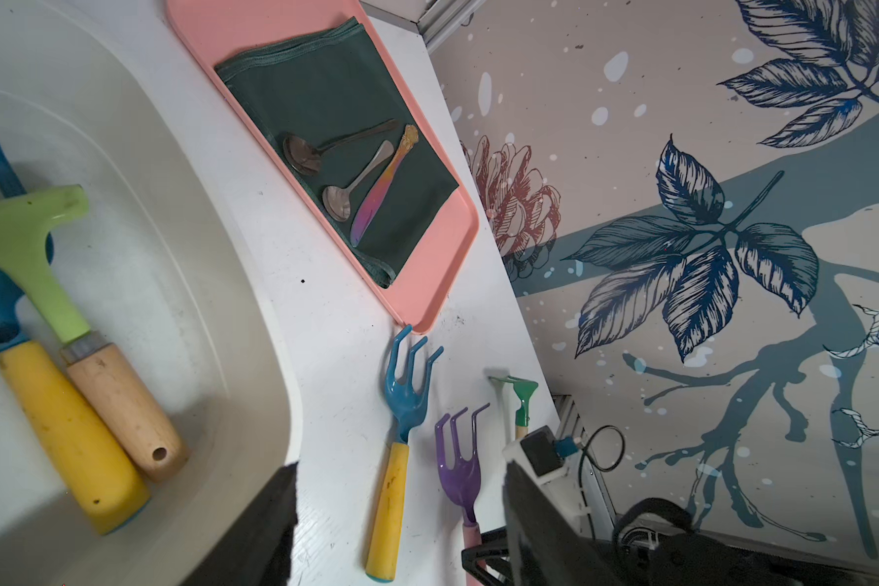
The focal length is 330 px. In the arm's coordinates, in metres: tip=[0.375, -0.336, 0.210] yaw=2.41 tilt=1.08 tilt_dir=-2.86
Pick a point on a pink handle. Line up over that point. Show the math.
Pink handle: pixel (470, 531)
Where the gripper would land: (204, 450)
Offset right in the picture ≈ 0.255 m
Offset up in the picture ≈ -0.079 m
Picture right, in the arm's axes = (cos(yaw), sin(yaw)) = (cos(2.41), sin(2.41)) = (-0.744, 0.668)
Picture up, in the arm's axes = (-sin(yaw), cos(yaw)) = (-0.668, -0.744)
Move = offset right × picture right + offset up × picture up = 0.255 × (-0.744, 0.668) + (-0.079) × (-0.668, -0.744) = (-0.137, 0.229) m
New position = tip + move = (0.375, -0.336) + (-0.137, 0.229) = (0.238, -0.107) m
Distance to move = √((-0.137)² + 0.229²) = 0.267 m
Lined up before moving (within 0.02 m)? 0.267 ≥ 0.02, so no
